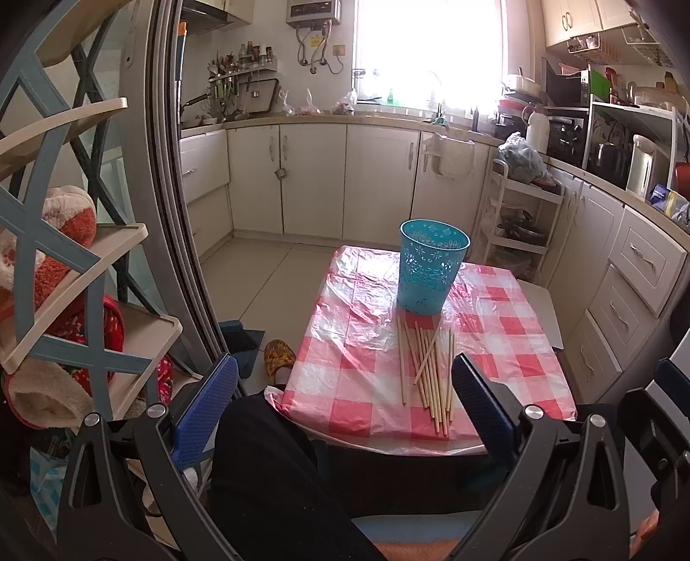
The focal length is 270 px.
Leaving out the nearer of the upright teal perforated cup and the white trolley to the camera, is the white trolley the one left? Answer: yes
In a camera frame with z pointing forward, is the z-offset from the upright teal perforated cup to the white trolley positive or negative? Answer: positive
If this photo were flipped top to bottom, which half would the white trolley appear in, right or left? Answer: right
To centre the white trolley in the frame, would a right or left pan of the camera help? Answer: right
